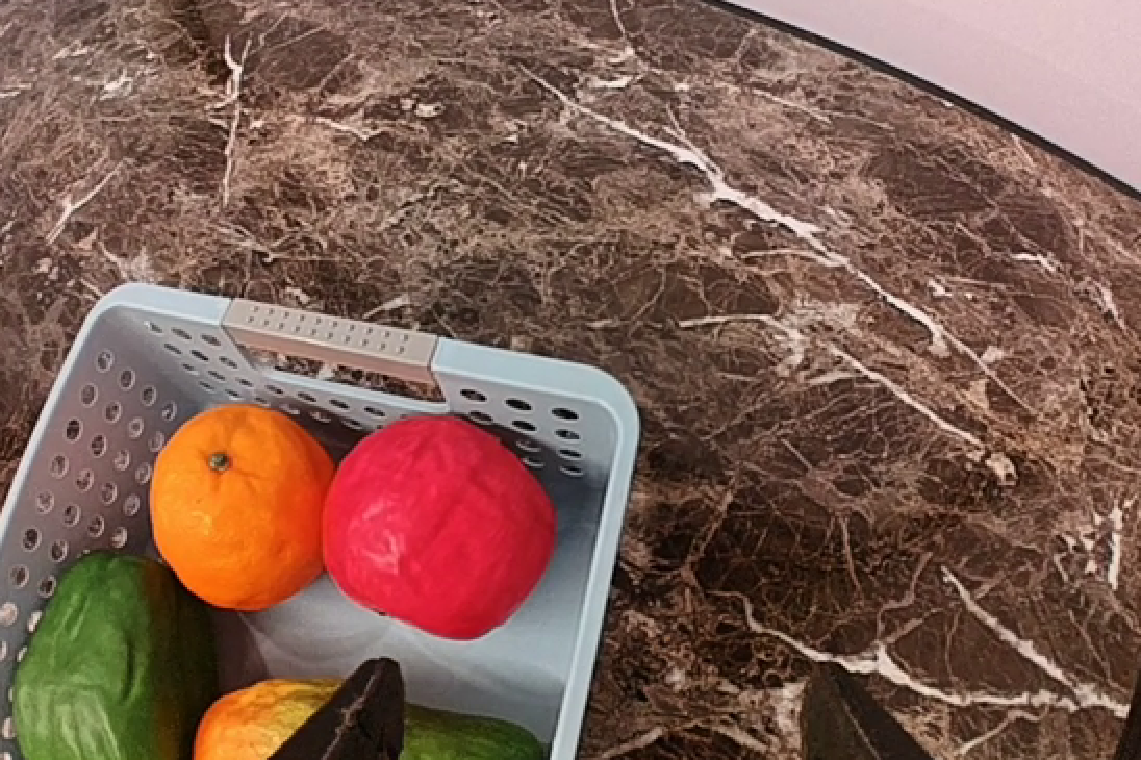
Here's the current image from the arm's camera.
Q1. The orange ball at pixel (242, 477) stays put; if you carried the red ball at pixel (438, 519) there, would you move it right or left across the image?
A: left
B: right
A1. A: left

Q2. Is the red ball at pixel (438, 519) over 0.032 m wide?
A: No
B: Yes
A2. B: Yes

